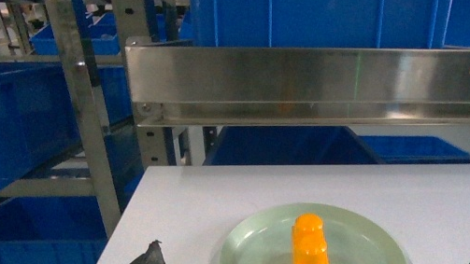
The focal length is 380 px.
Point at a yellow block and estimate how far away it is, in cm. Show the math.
Position in the image: (309, 246)
Edge pixels: (293, 256), (327, 256)
Apparent size = 327 - 293 = 34 px
Real size: about 3.0 cm
Distance = focal length * real size / apparent size = 380 * 3.0 / 34 = 33.5 cm
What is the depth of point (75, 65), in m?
0.563
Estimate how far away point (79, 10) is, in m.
0.541
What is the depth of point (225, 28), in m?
0.460
